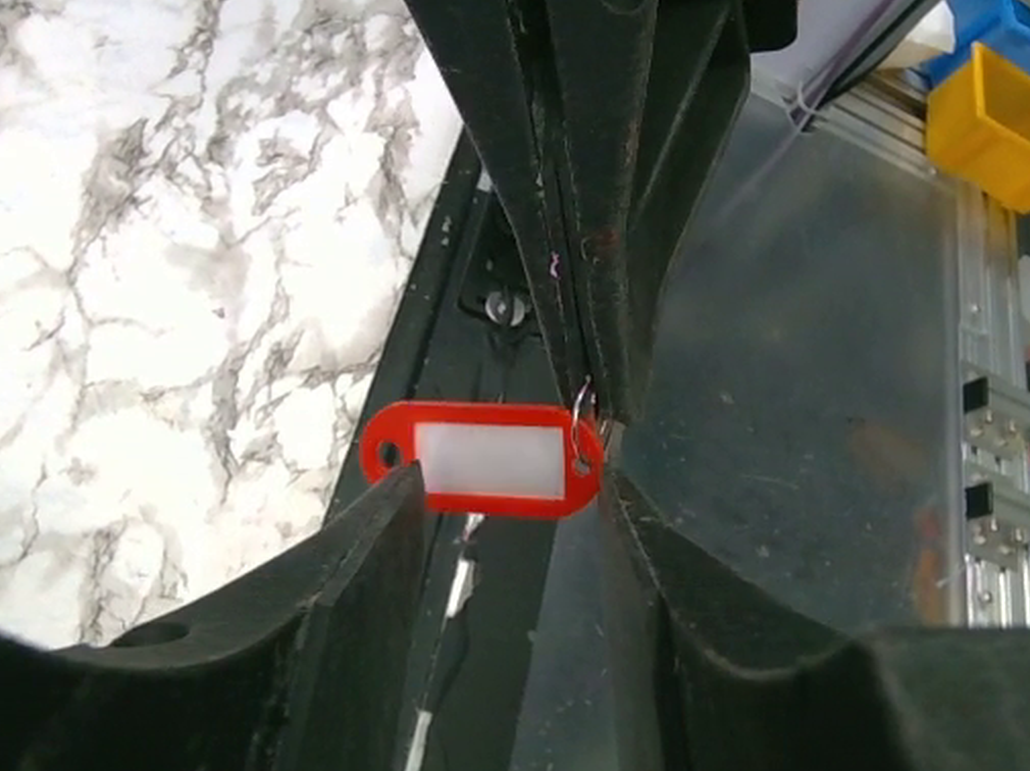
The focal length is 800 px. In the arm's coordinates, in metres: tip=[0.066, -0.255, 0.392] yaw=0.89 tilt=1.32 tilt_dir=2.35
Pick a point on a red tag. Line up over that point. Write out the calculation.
Red tag: at (500, 459)
Spot straight below the gripper: (502, 494)
Error right in the image ≈ -0.001 m
Error up in the image ≈ 0.007 m
Image right, in the arm's axes = (cos(yaw), sin(yaw)) = (cos(0.89), sin(0.89)) = (0.629, 0.777)
Image up, in the arm's axes = (-sin(yaw), cos(yaw)) = (-0.777, 0.629)
Move = error right * image right + error up * image up = -0.001 * (0.629, 0.777) + 0.007 * (-0.777, 0.629) = (-0.006, 0.004) m
New position = tip + move = (0.066, -0.255) + (-0.006, 0.004) = (0.060, -0.251) m
Distance to move = sqrt((-0.006)^2 + 0.004^2) = 0.007 m
Already lined up (within 0.02 m)? 0.007 < 0.02, so yes
